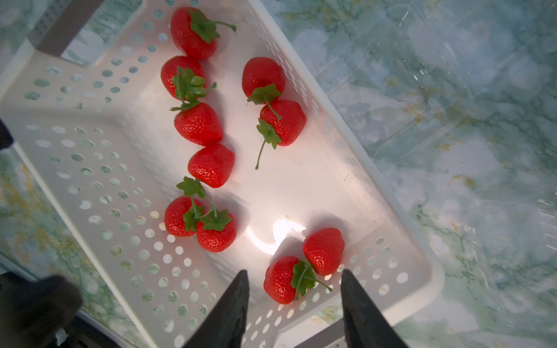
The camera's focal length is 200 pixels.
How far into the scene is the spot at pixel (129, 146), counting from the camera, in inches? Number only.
9.0
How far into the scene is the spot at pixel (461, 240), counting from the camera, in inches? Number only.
7.5
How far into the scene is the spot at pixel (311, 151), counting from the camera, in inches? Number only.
8.0
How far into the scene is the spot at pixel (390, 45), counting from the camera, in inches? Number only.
7.3
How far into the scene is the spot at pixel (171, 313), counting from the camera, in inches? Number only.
7.2
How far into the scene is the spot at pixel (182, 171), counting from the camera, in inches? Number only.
8.8
